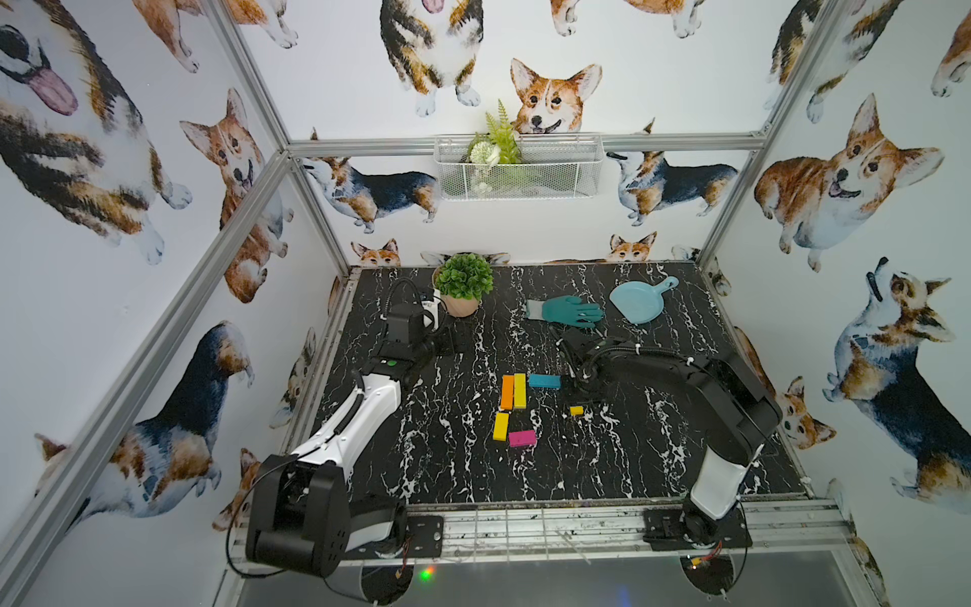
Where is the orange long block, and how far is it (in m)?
(507, 384), 0.960 m
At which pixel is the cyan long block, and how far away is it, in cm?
(552, 381), 94.6 cm
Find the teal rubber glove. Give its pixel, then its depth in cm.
(574, 311), 110.2 cm
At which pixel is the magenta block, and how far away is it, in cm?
(521, 438), 87.7 cm
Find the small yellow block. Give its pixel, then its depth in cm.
(501, 421), 90.0 cm
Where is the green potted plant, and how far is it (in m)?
(461, 285), 0.972 m
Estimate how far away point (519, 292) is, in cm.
117.2
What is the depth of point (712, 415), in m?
0.487
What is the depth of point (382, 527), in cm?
62.1
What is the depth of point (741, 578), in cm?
69.8
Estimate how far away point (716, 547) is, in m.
0.735
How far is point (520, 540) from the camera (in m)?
0.753
